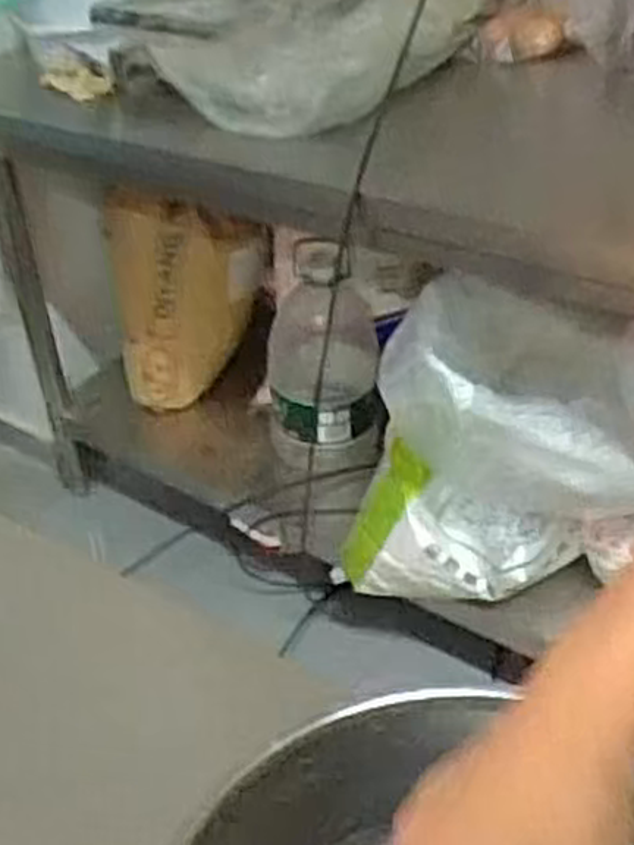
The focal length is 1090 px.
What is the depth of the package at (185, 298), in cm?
170.4
